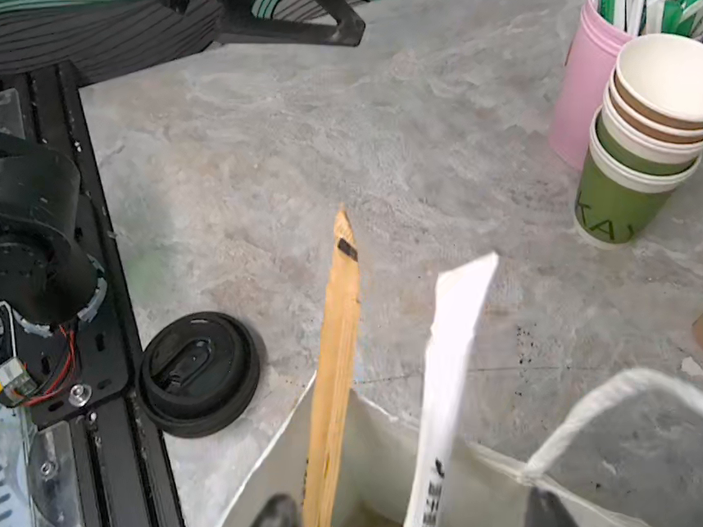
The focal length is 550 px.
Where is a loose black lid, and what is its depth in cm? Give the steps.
Pixel: (198, 374)
Endpoints: (141, 360), (256, 389)
Apparent span = sqrt((256 - 141)^2 + (389 - 360)^2) = 119 px
True span ≈ 8.8 cm
Depth = focal length * true span / apparent span = 550 * 8.8 / 119 = 40.7 cm
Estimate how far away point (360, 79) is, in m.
0.654
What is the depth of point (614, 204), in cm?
47.2
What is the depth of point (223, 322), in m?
0.439
